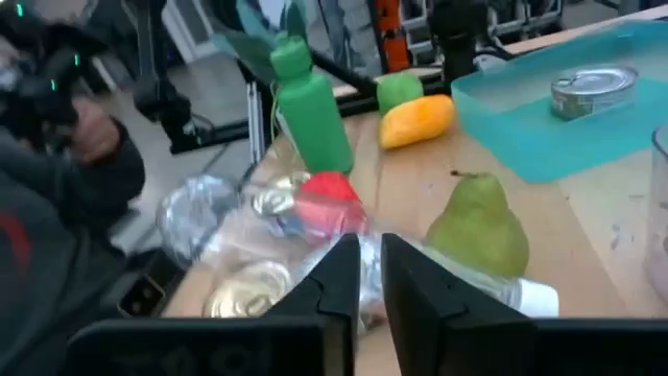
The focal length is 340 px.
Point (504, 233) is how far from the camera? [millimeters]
Roughly 245 millimeters.
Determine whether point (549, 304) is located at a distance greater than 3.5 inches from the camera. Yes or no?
Yes
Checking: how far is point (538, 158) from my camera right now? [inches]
About 12.7 inches from the camera.
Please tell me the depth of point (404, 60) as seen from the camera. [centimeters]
Somewhere near 244.4 centimeters.
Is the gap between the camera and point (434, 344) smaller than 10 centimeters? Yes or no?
Yes
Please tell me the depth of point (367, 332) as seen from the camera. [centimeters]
About 27.5 centimeters.
